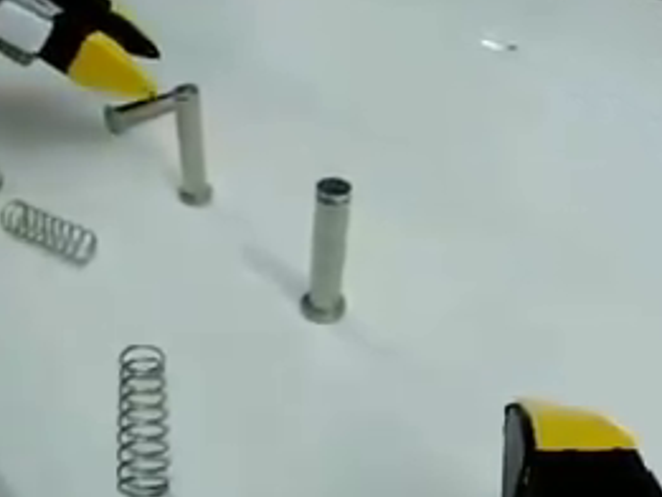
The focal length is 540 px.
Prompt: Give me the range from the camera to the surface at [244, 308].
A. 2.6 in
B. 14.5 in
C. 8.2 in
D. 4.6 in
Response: C

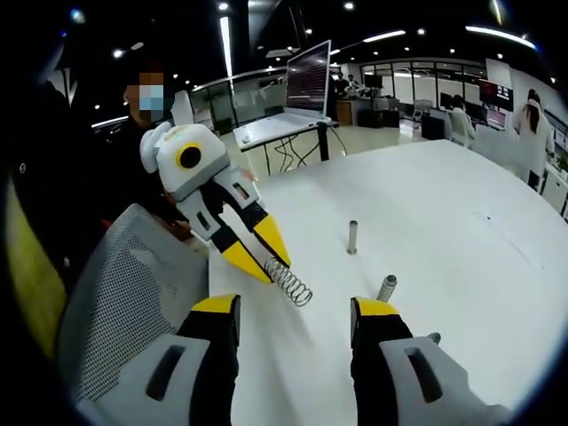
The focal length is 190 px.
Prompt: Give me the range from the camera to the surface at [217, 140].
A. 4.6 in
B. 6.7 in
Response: B

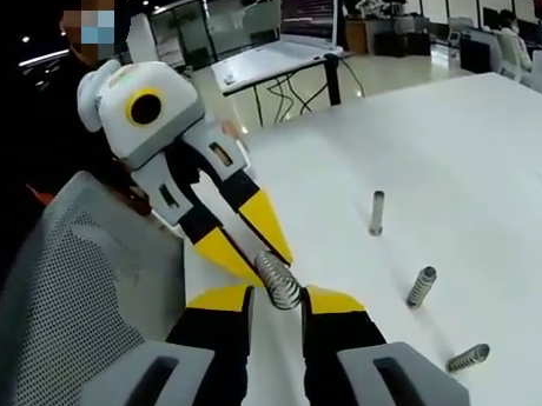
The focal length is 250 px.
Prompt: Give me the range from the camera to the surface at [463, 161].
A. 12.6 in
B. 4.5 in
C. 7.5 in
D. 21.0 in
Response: A

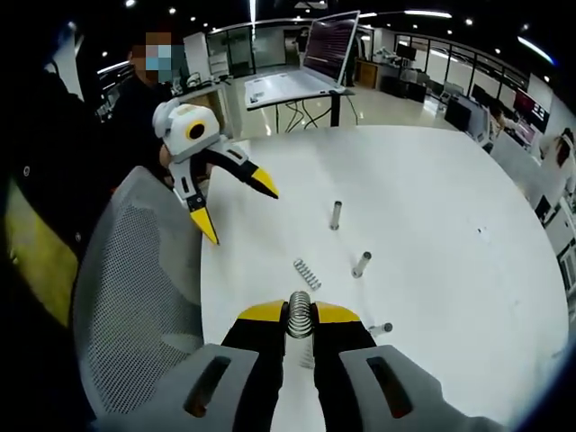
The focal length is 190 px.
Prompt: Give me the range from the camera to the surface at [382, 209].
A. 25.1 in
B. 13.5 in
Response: B

